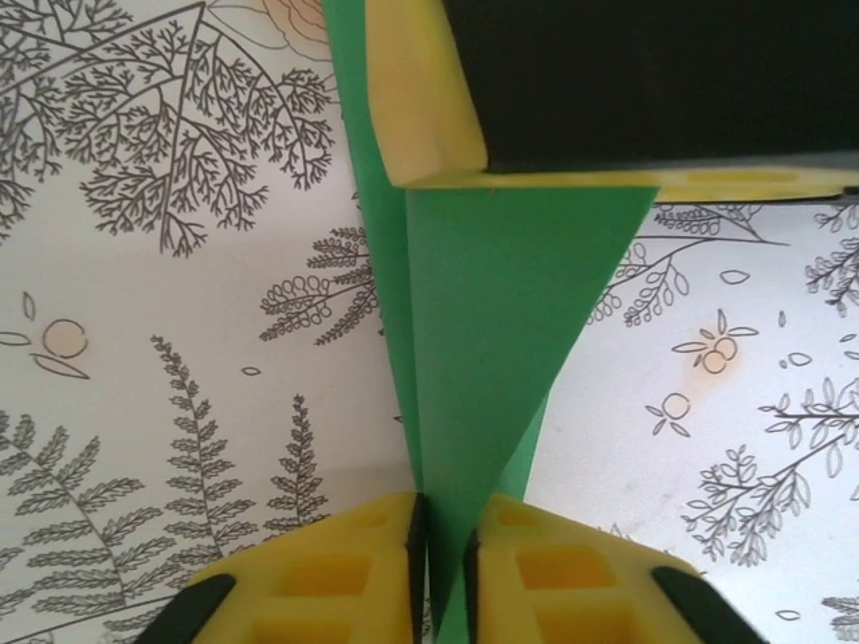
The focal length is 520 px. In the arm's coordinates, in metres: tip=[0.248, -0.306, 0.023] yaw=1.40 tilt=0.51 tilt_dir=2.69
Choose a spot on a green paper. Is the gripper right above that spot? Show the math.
Green paper: at (497, 309)
Going straight down, the gripper lands at: (444, 514)
Offset right in the image ≈ 0.004 m
Offset up in the image ≈ 0.035 m
Image right, in the arm's axes = (cos(yaw), sin(yaw)) = (cos(1.40), sin(1.40)) = (0.170, 0.985)
Image up, in the arm's axes = (-sin(yaw), cos(yaw)) = (-0.985, 0.170)
Move = offset right * image right + offset up * image up = 0.004 * (0.170, 0.985) + 0.035 * (-0.985, 0.170) = (-0.034, 0.010) m
Target = tip + move = (0.248, -0.306) + (-0.034, 0.010) = (0.214, -0.296) m
Distance to move = sqrt((-0.034)^2 + 0.010^2) = 0.035 m
Lined up (within 0.02 m)? 0.035 >= 0.02, so no
